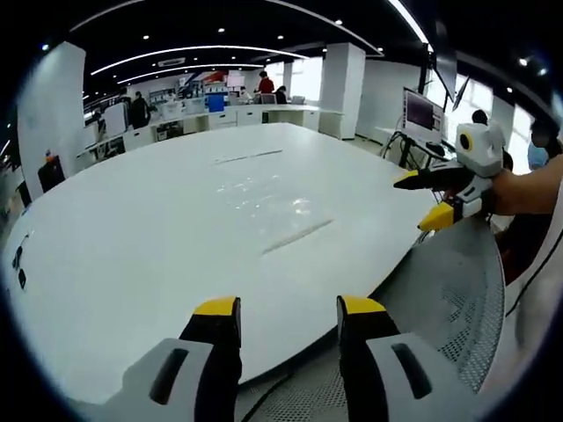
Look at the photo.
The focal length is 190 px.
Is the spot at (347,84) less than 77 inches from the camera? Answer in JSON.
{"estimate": false}
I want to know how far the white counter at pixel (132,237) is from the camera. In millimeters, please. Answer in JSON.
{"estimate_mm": 276}
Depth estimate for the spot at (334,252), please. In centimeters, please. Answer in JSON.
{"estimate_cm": 30.1}
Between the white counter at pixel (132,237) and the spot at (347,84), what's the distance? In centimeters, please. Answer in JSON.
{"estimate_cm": 441.8}
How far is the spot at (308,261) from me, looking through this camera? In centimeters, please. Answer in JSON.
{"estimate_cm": 28.4}
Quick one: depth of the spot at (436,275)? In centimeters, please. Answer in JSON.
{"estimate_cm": 18.9}
